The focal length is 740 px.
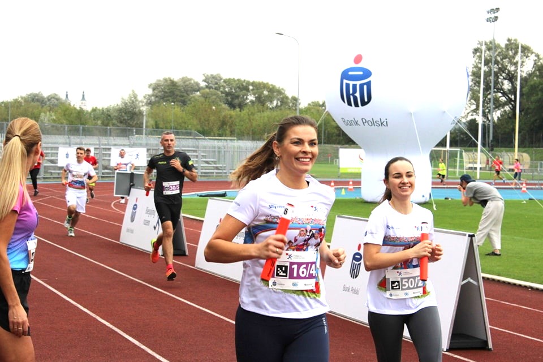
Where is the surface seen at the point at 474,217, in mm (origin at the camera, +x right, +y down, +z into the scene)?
(6492, 1165, 23562)

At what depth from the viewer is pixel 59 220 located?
20.9 metres

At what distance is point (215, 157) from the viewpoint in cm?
5128

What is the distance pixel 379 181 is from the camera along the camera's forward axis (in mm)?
29266

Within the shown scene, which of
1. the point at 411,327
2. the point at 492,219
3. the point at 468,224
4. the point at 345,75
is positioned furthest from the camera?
the point at 345,75

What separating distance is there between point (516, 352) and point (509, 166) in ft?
177

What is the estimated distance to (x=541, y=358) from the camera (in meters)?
7.38

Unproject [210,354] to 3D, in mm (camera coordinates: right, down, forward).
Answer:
(-597, 1708, 7246)

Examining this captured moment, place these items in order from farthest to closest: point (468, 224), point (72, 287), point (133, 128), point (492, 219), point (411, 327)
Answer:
point (133, 128) > point (468, 224) > point (492, 219) > point (72, 287) > point (411, 327)

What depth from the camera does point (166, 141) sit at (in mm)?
11766

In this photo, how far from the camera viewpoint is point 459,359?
287 inches

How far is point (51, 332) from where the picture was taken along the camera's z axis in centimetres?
799

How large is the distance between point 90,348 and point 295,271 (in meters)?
4.21

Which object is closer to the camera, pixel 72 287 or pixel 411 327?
pixel 411 327

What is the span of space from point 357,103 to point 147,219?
13740 mm

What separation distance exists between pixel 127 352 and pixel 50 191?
2759 centimetres

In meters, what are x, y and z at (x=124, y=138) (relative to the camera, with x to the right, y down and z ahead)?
(-9.72, -2.78, 48.69)

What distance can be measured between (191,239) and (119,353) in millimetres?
9844

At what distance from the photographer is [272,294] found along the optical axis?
3.81m

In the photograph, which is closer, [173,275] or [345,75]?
[173,275]

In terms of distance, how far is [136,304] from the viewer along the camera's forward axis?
965 cm

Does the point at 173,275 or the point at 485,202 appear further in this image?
the point at 485,202

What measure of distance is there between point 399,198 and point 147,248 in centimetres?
1053
